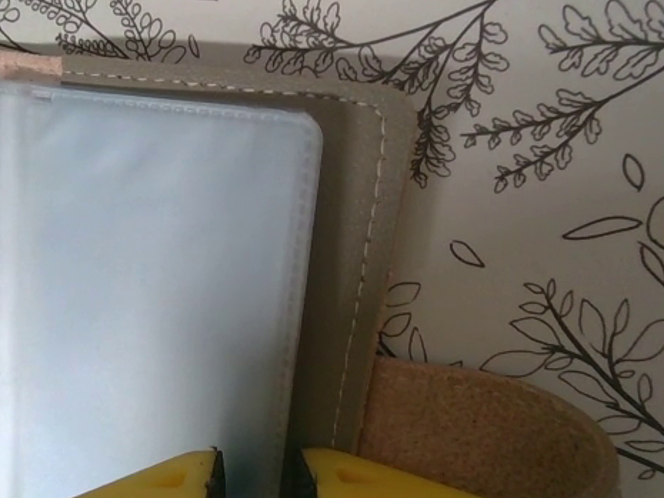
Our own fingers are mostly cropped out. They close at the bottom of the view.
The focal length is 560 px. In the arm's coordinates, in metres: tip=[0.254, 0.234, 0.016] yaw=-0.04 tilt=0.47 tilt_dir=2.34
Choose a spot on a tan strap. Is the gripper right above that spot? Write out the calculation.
Tan strap: at (479, 441)
Spot straight below the gripper: (261, 474)
Error right in the image ≈ 0.035 m
Error up in the image ≈ 0.008 m
Image right, in the arm's axes = (cos(yaw), sin(yaw)) = (cos(-0.04), sin(-0.04)) = (0.999, -0.040)
Image up, in the arm's axes = (-sin(yaw), cos(yaw)) = (0.040, 0.999)
Move = error right · image right + error up · image up = 0.035 · (0.999, -0.040) + 0.008 · (0.040, 0.999) = (0.035, 0.007) m
Target = tip + move = (0.254, 0.234) + (0.035, 0.007) = (0.289, 0.241) m
Length of the move = √(0.035² + 0.007²) = 0.036 m
Lined up (within 0.02 m)? 0.036 ≥ 0.02, so no
